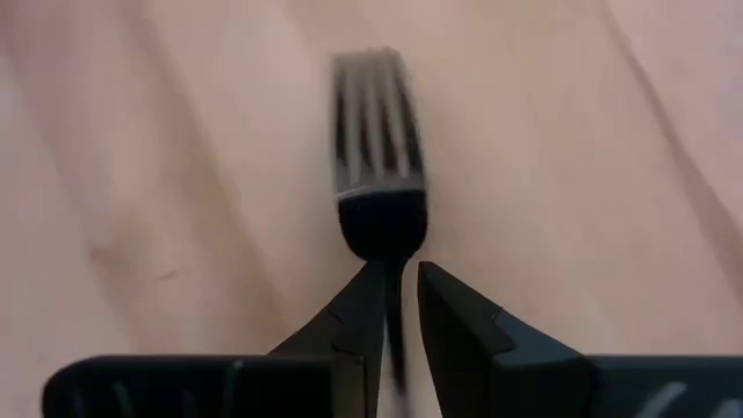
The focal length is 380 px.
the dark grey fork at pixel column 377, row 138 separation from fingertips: 0.04 m
